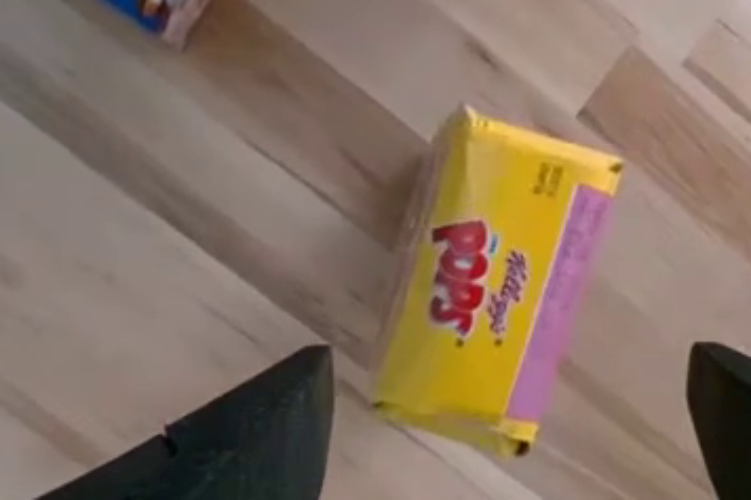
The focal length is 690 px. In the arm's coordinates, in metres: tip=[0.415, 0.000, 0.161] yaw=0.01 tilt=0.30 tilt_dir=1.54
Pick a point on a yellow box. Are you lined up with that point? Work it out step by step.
Yellow box: at (492, 279)
Going straight down, the gripper lands at: (499, 329)
Gap right in the image ≈ -0.002 m
Gap up in the image ≈ 0.011 m
Image right, in the arm's axes = (cos(yaw), sin(yaw)) = (cos(0.01), sin(0.01)) = (1.000, 0.010)
Image up, in the arm's axes = (-sin(yaw), cos(yaw)) = (-0.010, 1.000)
Move = gap right × image right + gap up × image up = -0.002 × (1.000, 0.010) + 0.011 × (-0.010, 1.000) = (-0.002, 0.011) m
Goal = tip + move = (0.415, 0.000) + (-0.002, 0.011) = (0.413, 0.011) m
Distance to move = √((-0.002)² + 0.011²) = 0.011 m
Lined up (within 0.02 m)? 0.011 < 0.02, so yes
